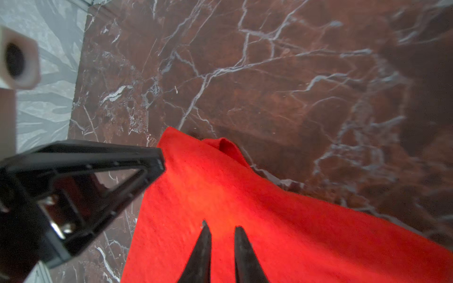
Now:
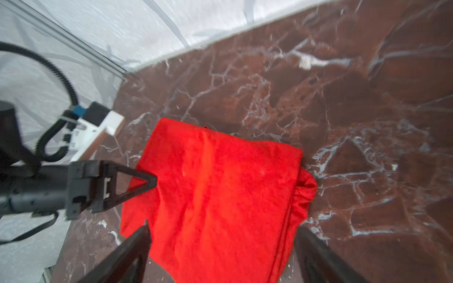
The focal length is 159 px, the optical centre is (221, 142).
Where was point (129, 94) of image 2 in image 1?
[100, 47]
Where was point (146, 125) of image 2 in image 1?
[128, 108]
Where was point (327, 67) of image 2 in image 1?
out of view
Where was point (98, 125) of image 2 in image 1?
moved
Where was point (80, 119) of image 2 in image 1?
moved
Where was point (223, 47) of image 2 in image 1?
out of view
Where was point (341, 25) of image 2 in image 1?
out of view
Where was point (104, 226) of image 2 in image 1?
hidden
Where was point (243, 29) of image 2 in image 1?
out of view
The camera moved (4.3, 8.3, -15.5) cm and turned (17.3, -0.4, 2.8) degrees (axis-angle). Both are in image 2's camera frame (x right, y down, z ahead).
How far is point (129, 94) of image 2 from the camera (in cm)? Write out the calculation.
Same point in image 1: (100, 47)
Lens distortion: small, but non-square pixels can throw off triangulation
Depth ≈ 56.5 cm
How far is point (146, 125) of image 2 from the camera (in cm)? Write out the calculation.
Same point in image 1: (128, 108)
Lens distortion: small
Without the rotation = (128, 108) rotated by (-17.3, 0.4, -2.8) degrees = (130, 161)
Shift in y = 161 - 125 = 36 px
Pixels from centre = 161 - 142 = 19 px
Depth = (focal length · move down - pixels from centre · move ahead) / shift = (159 · 8.3 - 19 · (-15.5)) / 36 = (1319.7 - (-294.5)) / 36 = 1614.2 / 36 = 44.8 cm
